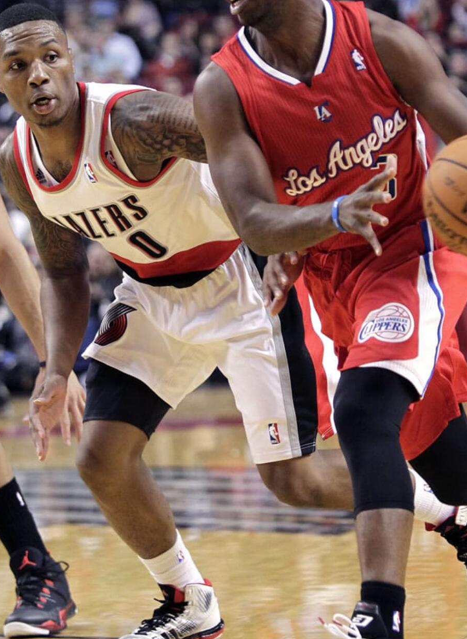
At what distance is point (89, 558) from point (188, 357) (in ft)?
4.79

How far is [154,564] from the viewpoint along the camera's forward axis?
13.1 ft

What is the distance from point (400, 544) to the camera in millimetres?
2999

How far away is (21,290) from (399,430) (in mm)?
1663

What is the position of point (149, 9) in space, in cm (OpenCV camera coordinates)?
(-116, -429, 1781)

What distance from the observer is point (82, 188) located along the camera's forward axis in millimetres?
3854

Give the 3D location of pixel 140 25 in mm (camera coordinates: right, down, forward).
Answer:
(-1261, -3985, 17488)

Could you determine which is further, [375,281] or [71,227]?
[71,227]

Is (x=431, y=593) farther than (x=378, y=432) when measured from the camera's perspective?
Yes

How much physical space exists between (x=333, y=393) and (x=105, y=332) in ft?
2.39

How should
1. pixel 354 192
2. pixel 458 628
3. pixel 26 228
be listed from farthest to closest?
pixel 26 228
pixel 458 628
pixel 354 192

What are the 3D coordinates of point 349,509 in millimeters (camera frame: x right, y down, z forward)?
(364, 598, 4086)

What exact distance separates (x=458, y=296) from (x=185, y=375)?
99 cm

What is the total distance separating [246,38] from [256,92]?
7.9 inches

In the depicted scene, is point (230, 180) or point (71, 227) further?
point (71, 227)

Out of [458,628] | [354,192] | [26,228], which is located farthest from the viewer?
[26,228]

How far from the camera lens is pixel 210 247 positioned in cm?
403

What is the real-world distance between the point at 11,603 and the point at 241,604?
0.82m

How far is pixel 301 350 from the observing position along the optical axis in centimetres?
404

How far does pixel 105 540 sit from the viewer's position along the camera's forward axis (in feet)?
18.1

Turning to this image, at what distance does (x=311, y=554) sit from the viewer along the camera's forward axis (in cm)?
493

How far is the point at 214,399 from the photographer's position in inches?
454

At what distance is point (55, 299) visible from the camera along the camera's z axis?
411 centimetres
